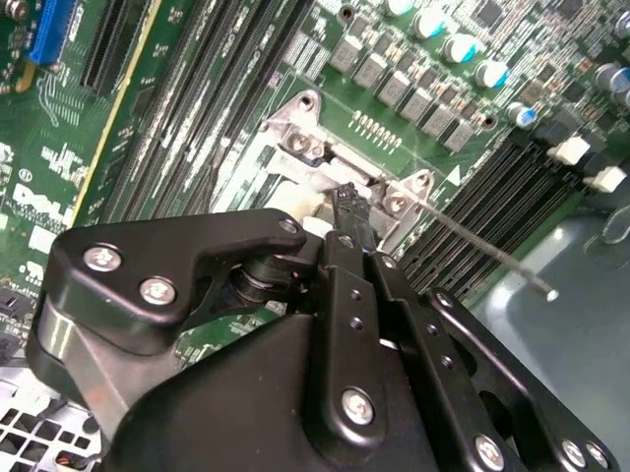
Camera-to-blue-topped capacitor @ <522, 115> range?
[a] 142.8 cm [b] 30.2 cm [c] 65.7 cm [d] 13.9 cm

[d]

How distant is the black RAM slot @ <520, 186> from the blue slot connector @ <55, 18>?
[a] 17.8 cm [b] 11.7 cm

[a]

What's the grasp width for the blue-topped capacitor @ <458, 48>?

1.1 cm

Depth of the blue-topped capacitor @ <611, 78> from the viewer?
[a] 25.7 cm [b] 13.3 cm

[b]

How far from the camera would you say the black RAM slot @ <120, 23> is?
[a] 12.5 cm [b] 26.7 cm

[a]

